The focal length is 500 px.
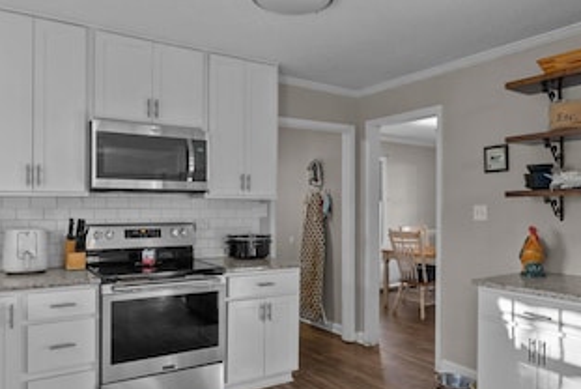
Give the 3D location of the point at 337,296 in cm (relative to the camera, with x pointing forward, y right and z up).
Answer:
(487, 47, -101)

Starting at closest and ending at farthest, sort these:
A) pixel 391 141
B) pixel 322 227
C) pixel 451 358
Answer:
pixel 451 358, pixel 322 227, pixel 391 141

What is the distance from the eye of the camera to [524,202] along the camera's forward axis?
3.24 metres

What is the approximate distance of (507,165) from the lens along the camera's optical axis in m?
3.34

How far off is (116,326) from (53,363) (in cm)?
36

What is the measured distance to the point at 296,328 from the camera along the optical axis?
3612mm

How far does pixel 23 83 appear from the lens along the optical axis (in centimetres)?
299

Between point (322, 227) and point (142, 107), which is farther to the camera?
point (322, 227)

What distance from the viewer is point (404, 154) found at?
7941mm

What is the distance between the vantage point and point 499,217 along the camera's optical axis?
3398 mm

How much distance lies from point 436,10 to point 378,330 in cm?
300

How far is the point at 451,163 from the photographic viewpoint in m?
3.78

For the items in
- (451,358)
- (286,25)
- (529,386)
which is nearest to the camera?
(529,386)

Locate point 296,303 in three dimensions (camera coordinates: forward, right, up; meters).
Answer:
(3.58, 0.05, -0.80)

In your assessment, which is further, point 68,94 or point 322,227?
point 322,227

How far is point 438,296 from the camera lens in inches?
150

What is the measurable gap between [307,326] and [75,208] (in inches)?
111

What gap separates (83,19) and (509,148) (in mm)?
2835

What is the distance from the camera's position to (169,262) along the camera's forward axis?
11.6 ft

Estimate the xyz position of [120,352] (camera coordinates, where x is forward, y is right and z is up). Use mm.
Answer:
(2885, -973, -916)

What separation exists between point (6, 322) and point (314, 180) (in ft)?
11.3

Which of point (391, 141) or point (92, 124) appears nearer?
point (92, 124)

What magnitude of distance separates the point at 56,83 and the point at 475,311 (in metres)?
3.16
